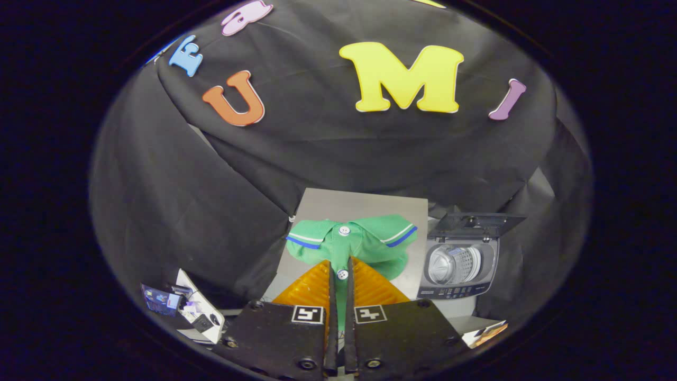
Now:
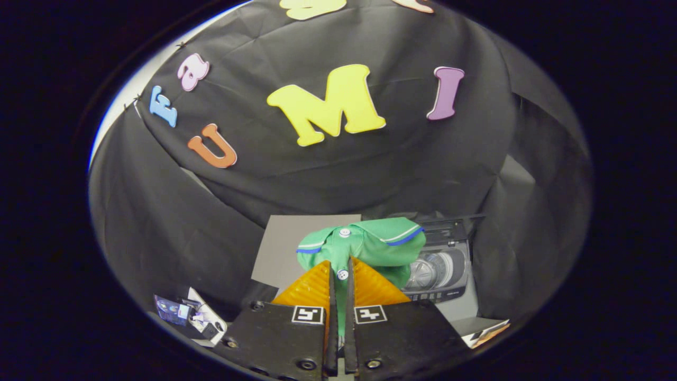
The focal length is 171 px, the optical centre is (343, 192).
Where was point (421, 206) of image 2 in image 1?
[441, 198]
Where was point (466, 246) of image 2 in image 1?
[497, 243]
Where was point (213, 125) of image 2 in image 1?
[247, 72]
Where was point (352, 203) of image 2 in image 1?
[377, 184]
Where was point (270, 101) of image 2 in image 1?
[342, 52]
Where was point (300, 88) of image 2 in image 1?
[386, 49]
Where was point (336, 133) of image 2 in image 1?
[405, 106]
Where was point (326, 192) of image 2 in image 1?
[358, 169]
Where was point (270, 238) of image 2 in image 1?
[305, 218]
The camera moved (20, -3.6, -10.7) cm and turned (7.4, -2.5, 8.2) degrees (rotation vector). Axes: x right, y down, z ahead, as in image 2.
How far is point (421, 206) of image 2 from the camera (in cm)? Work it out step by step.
In image 1: (441, 198)
Lens distortion: too large to triangulate
Depth by eye ≈ 114.1 cm
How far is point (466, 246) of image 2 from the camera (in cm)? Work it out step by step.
In image 1: (497, 243)
Lens distortion: too large to triangulate
Depth by eye ≈ 51.5 cm
